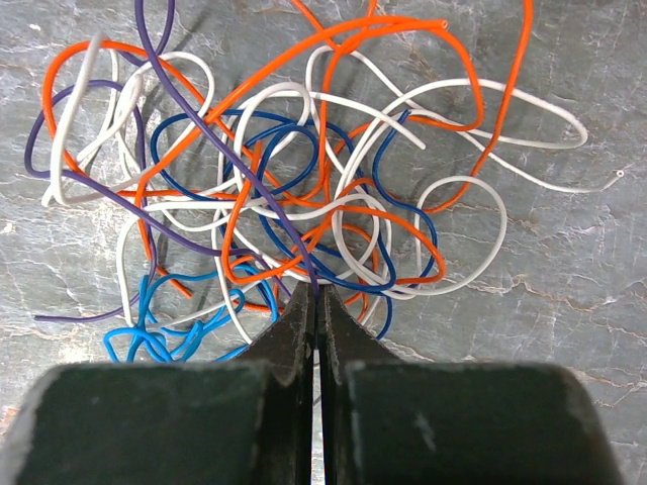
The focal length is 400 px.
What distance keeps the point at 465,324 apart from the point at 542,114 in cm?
9.3

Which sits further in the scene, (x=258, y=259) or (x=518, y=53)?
(x=258, y=259)

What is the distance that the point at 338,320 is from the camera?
0.340 feet

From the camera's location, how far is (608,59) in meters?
0.147

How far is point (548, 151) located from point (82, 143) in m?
0.178

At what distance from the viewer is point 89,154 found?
141 millimetres

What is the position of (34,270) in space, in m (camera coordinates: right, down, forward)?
(-0.115, 0.011, 0.156)

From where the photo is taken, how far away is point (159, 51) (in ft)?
0.440

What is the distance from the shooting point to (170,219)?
152 millimetres

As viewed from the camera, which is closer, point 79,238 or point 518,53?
point 518,53

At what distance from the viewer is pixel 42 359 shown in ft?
0.553

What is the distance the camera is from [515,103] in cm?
14.9

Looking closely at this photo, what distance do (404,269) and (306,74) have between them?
0.086m

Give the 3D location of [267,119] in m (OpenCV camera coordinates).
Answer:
(-0.020, -0.045, 0.144)

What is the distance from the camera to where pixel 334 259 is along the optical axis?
0.164 m

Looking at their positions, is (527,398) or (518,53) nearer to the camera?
(527,398)

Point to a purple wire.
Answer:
(217, 136)
